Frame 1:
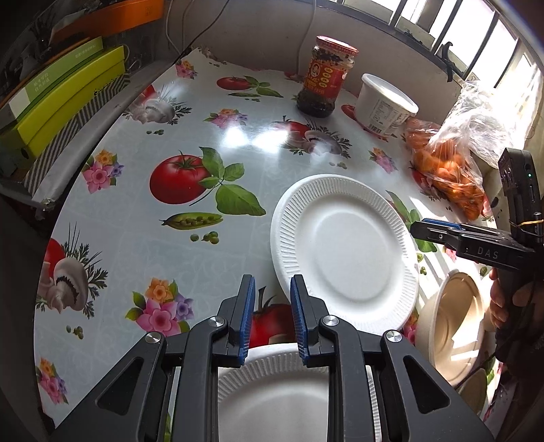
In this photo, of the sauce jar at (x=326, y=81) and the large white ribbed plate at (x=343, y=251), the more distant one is the sauce jar.
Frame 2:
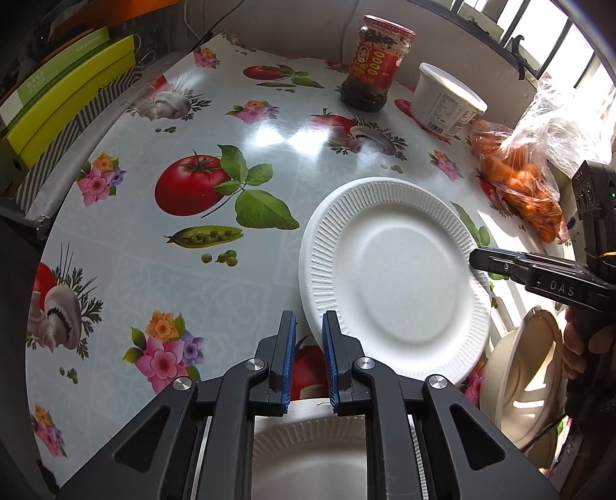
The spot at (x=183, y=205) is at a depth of 166 millimeters.
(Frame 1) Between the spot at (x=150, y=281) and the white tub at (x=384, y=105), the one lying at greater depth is the white tub at (x=384, y=105).
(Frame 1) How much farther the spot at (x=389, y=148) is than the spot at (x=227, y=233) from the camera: 130 millimeters.
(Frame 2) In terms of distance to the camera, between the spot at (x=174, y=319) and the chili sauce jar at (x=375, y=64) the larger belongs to the chili sauce jar at (x=375, y=64).
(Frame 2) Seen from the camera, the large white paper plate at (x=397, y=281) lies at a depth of 163 millimeters.
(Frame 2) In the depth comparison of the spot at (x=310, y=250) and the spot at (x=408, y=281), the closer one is the spot at (x=310, y=250).
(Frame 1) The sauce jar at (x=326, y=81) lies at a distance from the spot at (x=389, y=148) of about 167 millimeters.
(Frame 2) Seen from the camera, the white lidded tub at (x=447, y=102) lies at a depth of 228 millimeters.
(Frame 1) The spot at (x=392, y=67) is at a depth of 350 millimeters.
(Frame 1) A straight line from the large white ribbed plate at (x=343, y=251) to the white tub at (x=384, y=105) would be 264 millimeters long.
